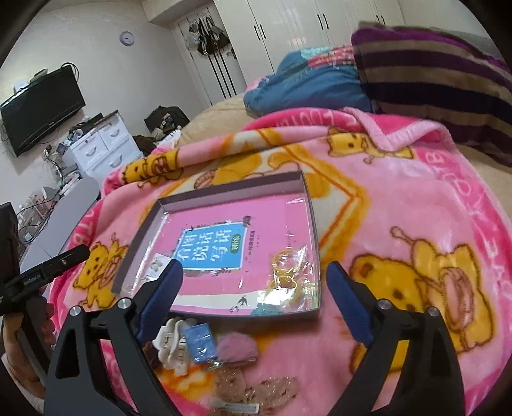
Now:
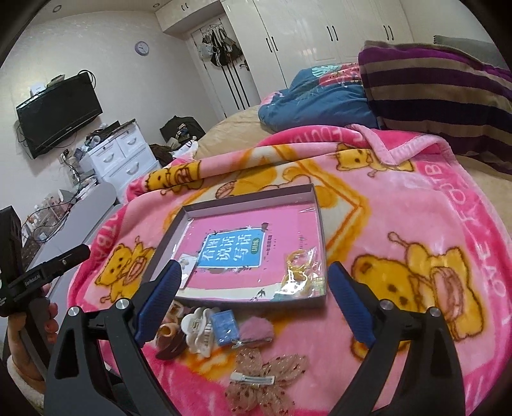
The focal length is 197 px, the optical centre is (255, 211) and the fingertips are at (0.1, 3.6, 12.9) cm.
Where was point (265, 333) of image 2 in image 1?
[246, 354]
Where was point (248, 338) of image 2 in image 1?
[227, 359]
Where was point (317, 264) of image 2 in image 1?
[309, 266]
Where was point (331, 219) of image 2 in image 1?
[324, 212]
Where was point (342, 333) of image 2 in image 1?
[339, 350]
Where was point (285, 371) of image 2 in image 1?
[272, 398]
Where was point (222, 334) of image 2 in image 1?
[198, 352]
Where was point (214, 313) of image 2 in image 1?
[188, 326]
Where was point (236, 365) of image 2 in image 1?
[215, 387]
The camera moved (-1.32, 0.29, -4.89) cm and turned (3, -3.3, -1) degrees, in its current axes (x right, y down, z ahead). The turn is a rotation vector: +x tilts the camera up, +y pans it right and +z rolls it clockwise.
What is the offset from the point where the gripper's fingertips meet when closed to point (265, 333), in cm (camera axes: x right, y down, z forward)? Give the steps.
In image 1: (246, 354)
Lens distortion: too large to triangulate
Depth by eye ≈ 19.1 cm
Right of the camera ≈ 1.1 cm
Down from the camera ≈ 13.9 cm
Offset = (right, down, depth) - fingertips = (1.1, 13.9, 19.1) - (0.1, 3.6, 12.9) = (1.0, 10.3, 6.2) cm
Between the fingers? no
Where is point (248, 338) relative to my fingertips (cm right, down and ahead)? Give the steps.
In image 1: (227, 359)
Lens distortion: too large to triangulate
Depth by eye ≈ 18.9 cm
Right of the camera ≈ -0.7 cm
Down from the camera ≈ 14.5 cm
Offset = (right, down, depth) - fingertips = (-0.7, 14.5, 18.9) - (0.1, 3.6, 12.9) = (-0.8, 10.9, 6.0) cm
Between the fingers? no
